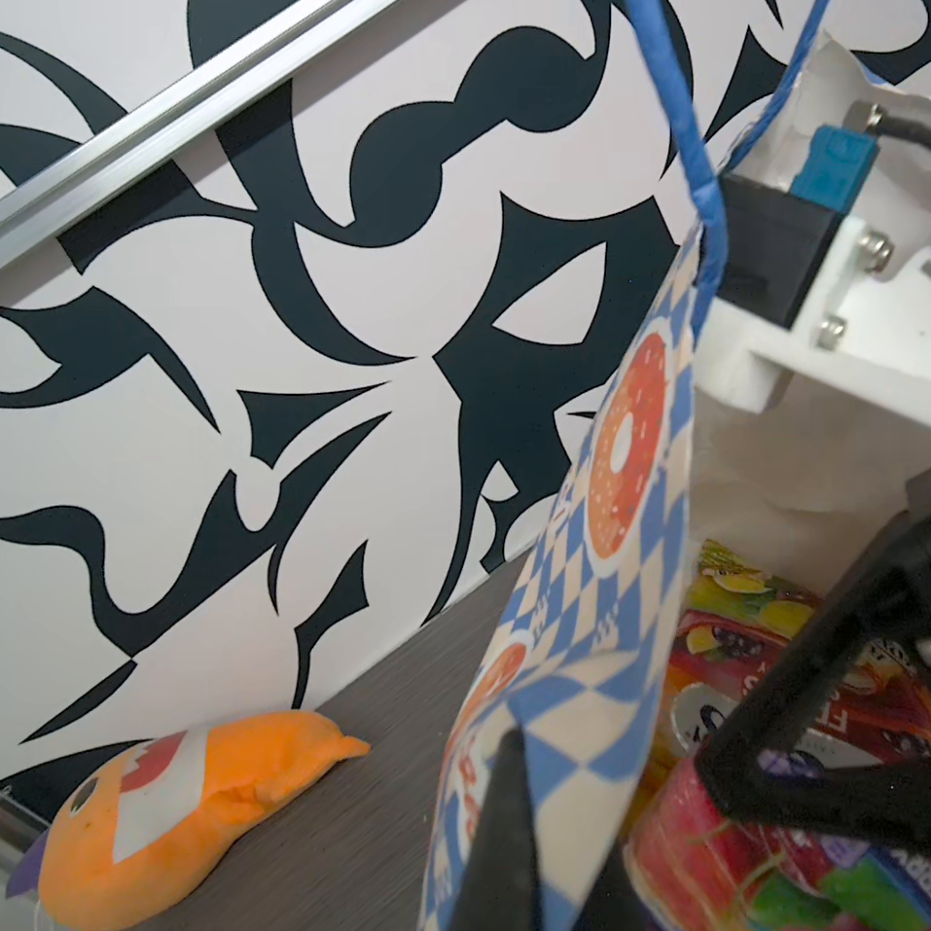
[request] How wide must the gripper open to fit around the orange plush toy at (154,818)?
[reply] I'd put it at 9 cm.
